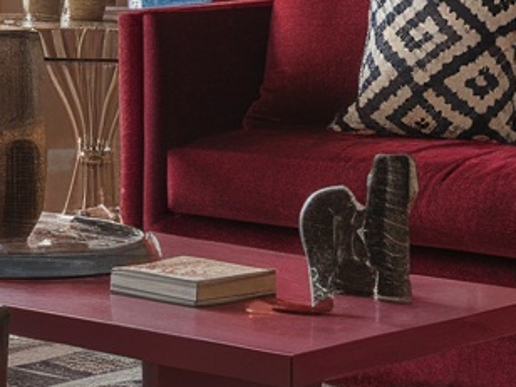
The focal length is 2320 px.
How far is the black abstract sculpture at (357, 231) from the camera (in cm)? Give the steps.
Edge pixels: (382, 154), (382, 300)
Physical span: about 22.9 cm
Span in the image = 300 - 154 = 146 px
Distance from the camera = focal length * physical span / span in the image = 2320 * 22.9 / 146 = 363.9 cm
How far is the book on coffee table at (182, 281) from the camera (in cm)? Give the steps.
Edge pixels: (111, 271), (276, 290)
Physical span: about 25.7 cm
Span in the image = sqrt((276 - 111)^2 + (290 - 271)^2) = 166 px
Distance from the camera = focal length * physical span / span in the image = 2320 * 25.7 / 166 = 359.2 cm
